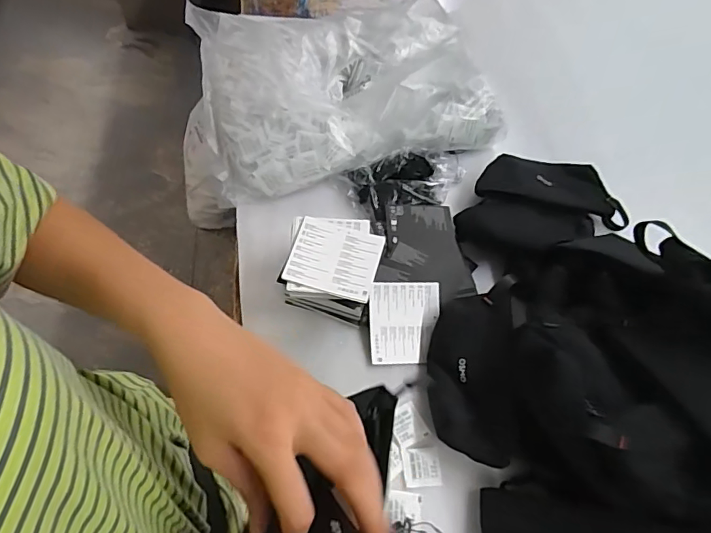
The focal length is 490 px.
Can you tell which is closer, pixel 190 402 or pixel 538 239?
pixel 190 402

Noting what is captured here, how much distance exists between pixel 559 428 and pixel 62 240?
0.444 m

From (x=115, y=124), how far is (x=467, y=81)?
1.541m

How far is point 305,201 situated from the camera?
0.706 meters

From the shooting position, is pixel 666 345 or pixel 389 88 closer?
pixel 666 345

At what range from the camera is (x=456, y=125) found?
743 mm

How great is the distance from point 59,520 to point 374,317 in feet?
1.426

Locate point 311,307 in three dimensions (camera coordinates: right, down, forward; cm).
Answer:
(-5.6, 5.2, 61.5)

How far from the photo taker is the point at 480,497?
523 millimetres

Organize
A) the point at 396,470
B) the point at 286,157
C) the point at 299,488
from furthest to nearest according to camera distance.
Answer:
the point at 286,157, the point at 396,470, the point at 299,488

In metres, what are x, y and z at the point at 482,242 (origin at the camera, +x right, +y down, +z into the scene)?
(0.174, -0.034, 0.682)

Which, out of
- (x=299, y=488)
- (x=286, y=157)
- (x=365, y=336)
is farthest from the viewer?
(x=286, y=157)

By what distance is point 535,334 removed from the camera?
1.669 feet

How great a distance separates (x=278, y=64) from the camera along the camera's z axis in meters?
0.709

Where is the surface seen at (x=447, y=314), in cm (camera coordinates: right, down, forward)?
(11.3, 5.9, 61.1)

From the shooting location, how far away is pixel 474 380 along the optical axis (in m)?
0.544

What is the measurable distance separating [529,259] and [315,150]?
31.8 cm

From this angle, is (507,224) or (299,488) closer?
(299,488)

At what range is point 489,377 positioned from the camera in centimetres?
53.3

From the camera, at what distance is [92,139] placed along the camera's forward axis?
5.968 ft

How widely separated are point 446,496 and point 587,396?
18.2 cm

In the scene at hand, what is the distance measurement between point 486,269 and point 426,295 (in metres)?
0.113

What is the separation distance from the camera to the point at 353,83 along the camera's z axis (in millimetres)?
831
